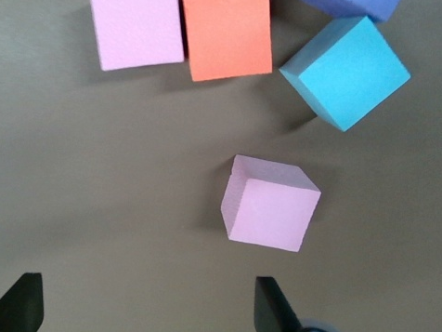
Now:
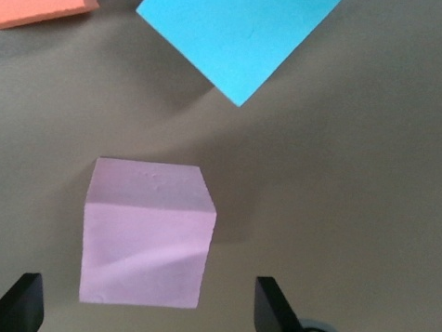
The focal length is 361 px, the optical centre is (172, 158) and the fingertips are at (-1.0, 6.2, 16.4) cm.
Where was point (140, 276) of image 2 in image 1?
[268, 227]
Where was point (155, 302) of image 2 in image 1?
[273, 245]
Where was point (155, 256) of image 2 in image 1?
[279, 215]
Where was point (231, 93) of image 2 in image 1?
[341, 124]
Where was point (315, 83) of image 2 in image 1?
[382, 120]
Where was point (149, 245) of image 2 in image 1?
[277, 208]
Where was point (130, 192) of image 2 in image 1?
[268, 175]
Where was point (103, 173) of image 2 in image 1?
[245, 163]
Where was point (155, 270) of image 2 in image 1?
[277, 224]
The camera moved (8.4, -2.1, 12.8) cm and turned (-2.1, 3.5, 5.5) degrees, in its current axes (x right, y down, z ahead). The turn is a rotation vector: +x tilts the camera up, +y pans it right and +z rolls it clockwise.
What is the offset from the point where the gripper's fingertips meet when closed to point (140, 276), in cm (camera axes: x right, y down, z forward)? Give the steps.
Same point in image 1: (268, 227)
Lens distortion: small
Without the rotation = (268, 227) rotated by (2.1, -3.5, -5.5) degrees = (250, 204)
Parallax in x = 250 - 140 = 110 px
Pixels from centre = 250 - 172 = 78 px
Depth = (focal length * move right - pixels from centre * move ahead) / parallax = (361 * 8.4 - 78 * 12.8) / 110 = (3032.4 - 998.4) / 110 = 2034 / 110 = 18.5 cm
Right of the camera = (x - centre x) * depth / focal length = (140 - 172) * 18.5 / 361 = -1.6 cm
Down from the camera = (y - centre y) * depth / focal length = (276 - 158) * 18.5 / 361 = 6.0 cm
Offset = (right, down, depth) - fingertips = (-1.6, 6.0, 18.5) - (-1.0, 6.2, 16.4) = (-0.6, -0.2, 2.1) cm
Would closing now pinch that exact spot? no
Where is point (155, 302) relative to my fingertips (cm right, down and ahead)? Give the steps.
Same point in image 1: (273, 245)
Lens distortion: small
Without the rotation = (273, 245) rotated by (2.1, -3.5, -5.5) degrees = (256, 221)
Parallax in x = 256 - 155 = 101 px
Pixels from centre = 256 - 172 = 84 px
Depth = (focal length * move right - pixels from centre * move ahead) / parallax = (361 * 8.4 - 84 * 12.8) / 101 = (3032.4 - 1075.2) / 101 = 1957.2 / 101 = 19.4 cm
Right of the camera = (x - centre x) * depth / focal length = (155 - 172) * 19.4 / 361 = -0.9 cm
Down from the camera = (y - centre y) * depth / focal length = (302 - 158) * 19.4 / 361 = 7.7 cm
Offset = (right, down, depth) - fingertips = (-0.9, 7.7, 19.4) - (-1.0, 6.2, 16.4) = (0.1, 1.5, 3.0) cm
Would closing now pinch that exact spot? no
